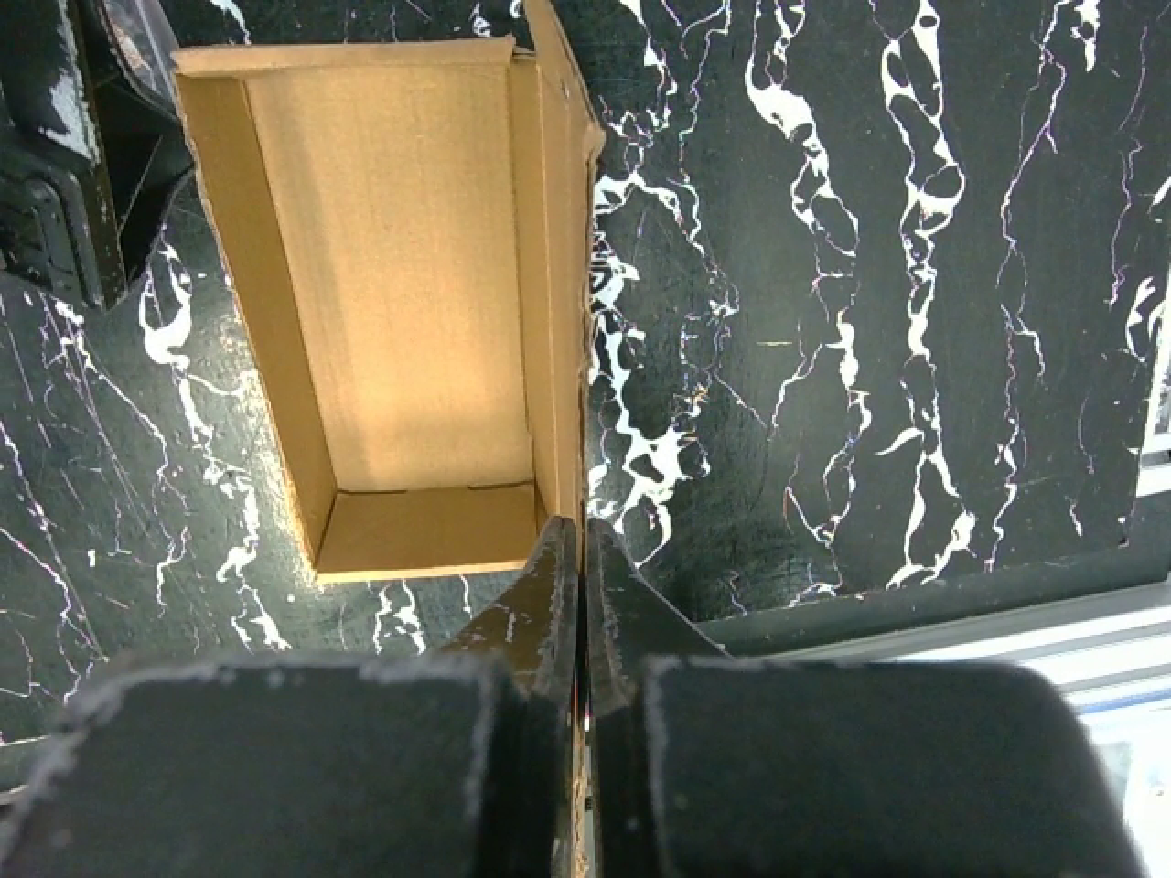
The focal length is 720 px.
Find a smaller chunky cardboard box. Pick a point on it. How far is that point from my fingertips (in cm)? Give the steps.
Where the fingertips would meet: pixel (584, 540), depth ≈ 14.9 cm
Smaller chunky cardboard box: pixel (396, 191), depth ≈ 26.0 cm
Forward = object depth - fingertip depth = 26.0 - 14.9 = 11.1 cm
Right of the fingertips ≈ -7.0 cm
Down from the fingertips ≈ -11.3 cm
Straight-line distance = √(forward² + right² + down²) = √(11.1² + (-7.0)² + (-11.3)²) = 17.3 cm
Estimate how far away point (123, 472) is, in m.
0.30
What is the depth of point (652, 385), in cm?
31.7
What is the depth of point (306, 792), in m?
0.03
